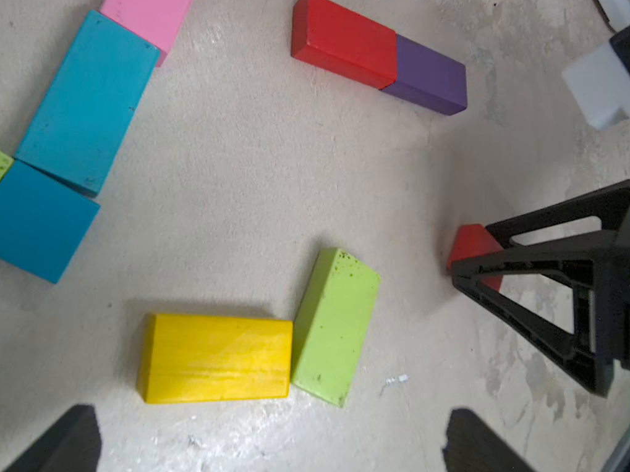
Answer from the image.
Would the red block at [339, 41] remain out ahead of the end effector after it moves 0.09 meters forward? yes
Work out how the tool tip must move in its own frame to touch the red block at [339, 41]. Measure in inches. right by 1.2 inches, up by 2.3 inches and forward by 6.2 inches
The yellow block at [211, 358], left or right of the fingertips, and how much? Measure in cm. left by 2.5 centimeters
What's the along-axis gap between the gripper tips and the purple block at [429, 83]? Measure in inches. 7.1 inches
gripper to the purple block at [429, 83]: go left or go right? right
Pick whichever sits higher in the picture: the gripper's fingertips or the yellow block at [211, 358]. the yellow block at [211, 358]
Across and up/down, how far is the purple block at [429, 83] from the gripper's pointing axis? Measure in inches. right by 3.5 inches and up by 1.3 inches
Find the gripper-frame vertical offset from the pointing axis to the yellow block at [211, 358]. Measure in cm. down by 3.4 centimeters
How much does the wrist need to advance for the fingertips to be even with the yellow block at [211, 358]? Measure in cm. 5.1 centimeters
